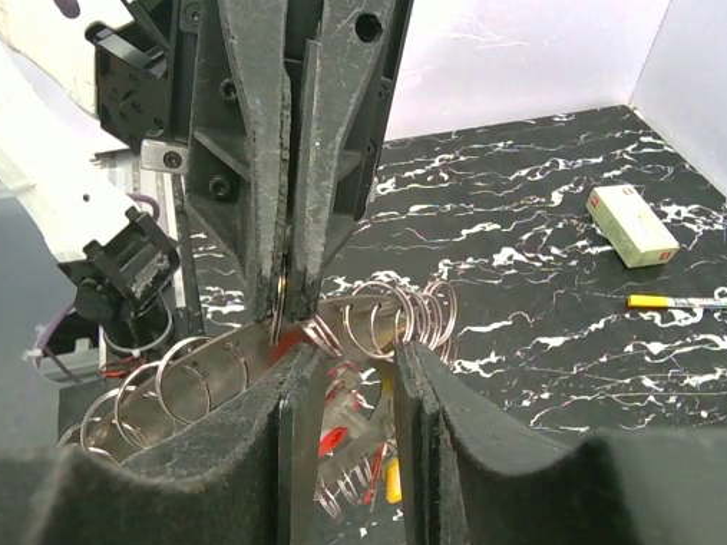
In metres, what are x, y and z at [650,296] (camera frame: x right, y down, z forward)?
(0.323, 0.027, 0.628)

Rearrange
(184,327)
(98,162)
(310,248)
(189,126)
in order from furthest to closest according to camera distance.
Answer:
(98,162), (184,327), (189,126), (310,248)

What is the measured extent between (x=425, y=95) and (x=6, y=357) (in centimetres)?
62.7

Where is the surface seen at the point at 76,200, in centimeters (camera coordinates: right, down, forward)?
(-22.3, -5.6, 44.0)

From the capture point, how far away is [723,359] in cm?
57.8

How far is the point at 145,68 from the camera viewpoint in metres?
0.27

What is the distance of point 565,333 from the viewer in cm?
59.5

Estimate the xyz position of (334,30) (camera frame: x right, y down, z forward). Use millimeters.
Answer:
(-7, -62, 145)

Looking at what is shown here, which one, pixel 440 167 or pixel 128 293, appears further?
pixel 440 167

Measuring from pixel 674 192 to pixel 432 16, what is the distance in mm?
406

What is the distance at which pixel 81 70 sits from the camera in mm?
294

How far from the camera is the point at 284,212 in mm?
133

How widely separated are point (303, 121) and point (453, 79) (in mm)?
740

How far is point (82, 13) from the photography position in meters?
0.29

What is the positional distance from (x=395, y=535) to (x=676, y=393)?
1.030ft

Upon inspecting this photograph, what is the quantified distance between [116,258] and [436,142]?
50.6 centimetres

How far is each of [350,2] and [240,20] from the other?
0.096ft

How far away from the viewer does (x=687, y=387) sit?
0.55 metres

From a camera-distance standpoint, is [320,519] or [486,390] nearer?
[320,519]

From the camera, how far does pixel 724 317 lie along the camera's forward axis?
615mm

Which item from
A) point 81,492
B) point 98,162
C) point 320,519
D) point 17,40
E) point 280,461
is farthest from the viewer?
point 98,162

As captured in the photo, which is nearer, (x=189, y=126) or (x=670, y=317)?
(x=189, y=126)

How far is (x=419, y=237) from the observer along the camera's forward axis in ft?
2.26
